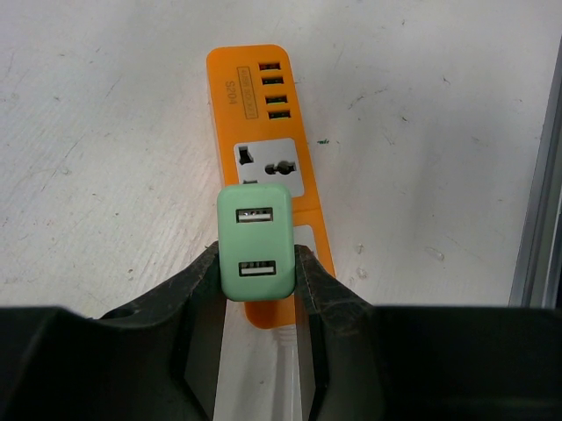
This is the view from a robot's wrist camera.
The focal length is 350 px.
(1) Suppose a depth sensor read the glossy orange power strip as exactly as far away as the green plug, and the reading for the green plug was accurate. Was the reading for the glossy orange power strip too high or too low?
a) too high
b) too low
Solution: b
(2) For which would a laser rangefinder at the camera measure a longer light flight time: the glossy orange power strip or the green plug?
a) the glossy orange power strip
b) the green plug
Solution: a
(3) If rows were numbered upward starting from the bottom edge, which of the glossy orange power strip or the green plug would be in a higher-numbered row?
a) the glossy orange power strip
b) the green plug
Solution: a
